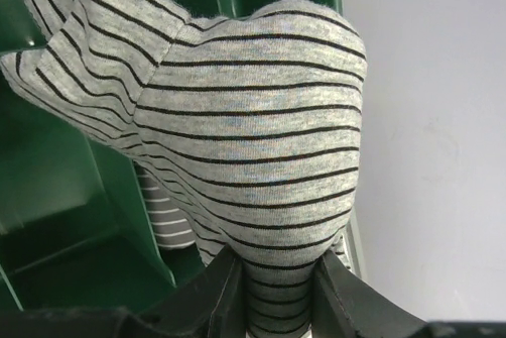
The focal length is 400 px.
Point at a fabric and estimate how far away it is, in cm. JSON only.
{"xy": [237, 111], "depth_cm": 9.7}
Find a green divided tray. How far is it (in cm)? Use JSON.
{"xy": [50, 227], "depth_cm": 22.1}
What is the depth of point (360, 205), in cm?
43.4
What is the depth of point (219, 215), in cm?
10.9
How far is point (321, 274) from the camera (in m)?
0.105
